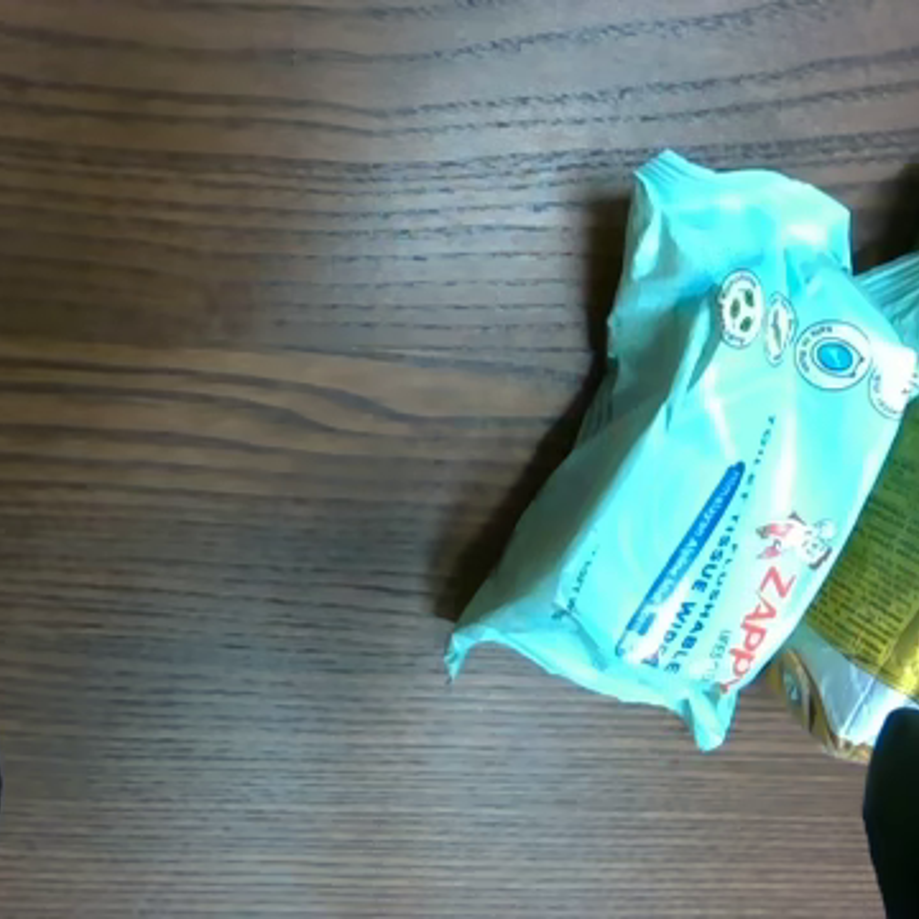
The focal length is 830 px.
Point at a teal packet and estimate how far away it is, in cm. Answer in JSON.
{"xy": [774, 353], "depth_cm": 15.9}
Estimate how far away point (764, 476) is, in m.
0.168
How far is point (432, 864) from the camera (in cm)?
23.0
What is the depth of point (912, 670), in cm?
17.4
